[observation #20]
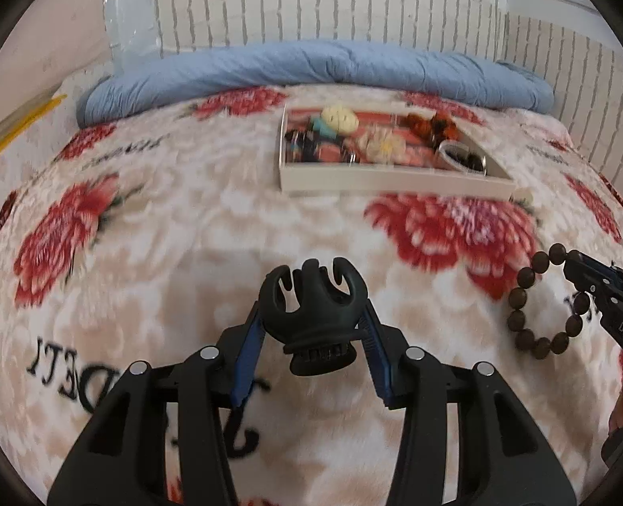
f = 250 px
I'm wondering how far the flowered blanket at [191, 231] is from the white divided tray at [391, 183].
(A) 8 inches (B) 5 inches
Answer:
A
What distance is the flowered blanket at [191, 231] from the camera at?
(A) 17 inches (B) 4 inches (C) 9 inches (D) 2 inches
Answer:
C
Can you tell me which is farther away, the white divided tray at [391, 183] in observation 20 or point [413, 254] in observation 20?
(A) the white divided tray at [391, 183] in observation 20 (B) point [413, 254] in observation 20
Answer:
A
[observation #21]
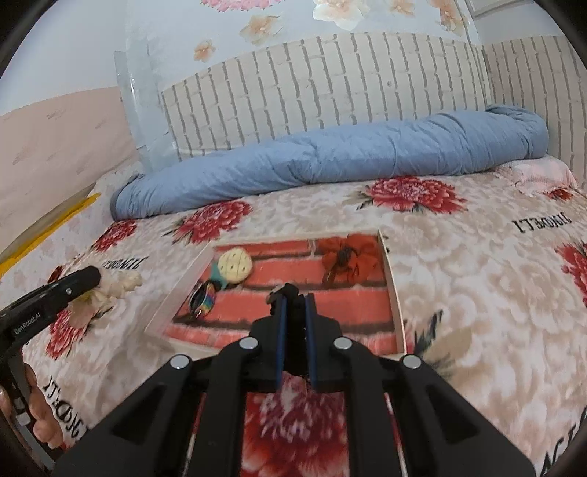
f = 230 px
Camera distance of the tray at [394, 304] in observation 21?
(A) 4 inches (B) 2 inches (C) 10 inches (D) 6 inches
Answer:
C
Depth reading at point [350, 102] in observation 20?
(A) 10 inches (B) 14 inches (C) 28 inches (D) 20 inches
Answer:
D
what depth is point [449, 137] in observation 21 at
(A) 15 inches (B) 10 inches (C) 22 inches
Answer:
C
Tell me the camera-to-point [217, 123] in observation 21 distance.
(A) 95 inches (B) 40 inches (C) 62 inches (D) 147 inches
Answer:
B
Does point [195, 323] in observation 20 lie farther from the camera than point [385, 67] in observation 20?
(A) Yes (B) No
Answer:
B
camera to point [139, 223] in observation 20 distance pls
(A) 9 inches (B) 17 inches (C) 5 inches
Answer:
A
